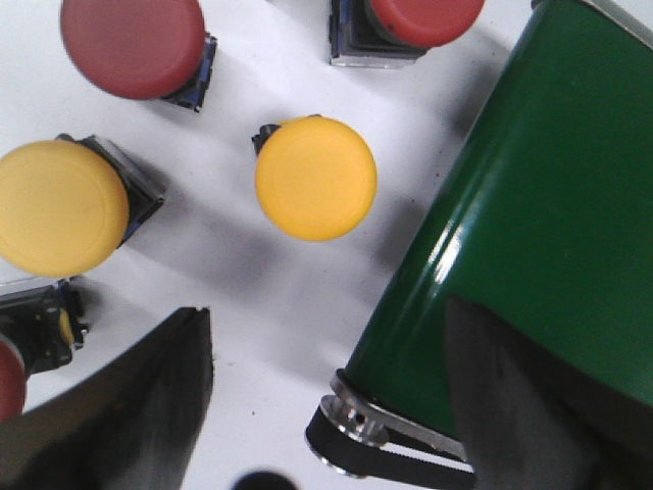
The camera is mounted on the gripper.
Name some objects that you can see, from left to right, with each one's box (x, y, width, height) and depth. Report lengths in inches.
1. black plastic part: [0, 308, 213, 182], 3.0 in
2. red bottle cap: [0, 340, 27, 82], 5.7 in
3. black plastic part: [0, 281, 88, 96], 7.0 in
4. black plastic part: [56, 134, 108, 109], 7.2 in
5. red bottle cap: [60, 0, 145, 99], 5.5 in
6. black plastic part: [162, 33, 55, 79], 7.6 in
7. black plastic part: [252, 125, 29, 30], 7.4 in
8. black plastic part: [305, 408, 170, 82], 6.7 in
9. black plastic part: [330, 0, 98, 60], 7.3 in
10. dark green container: [345, 0, 308, 437], 6.9 in
11. black plastic part: [445, 297, 208, 193], 3.3 in

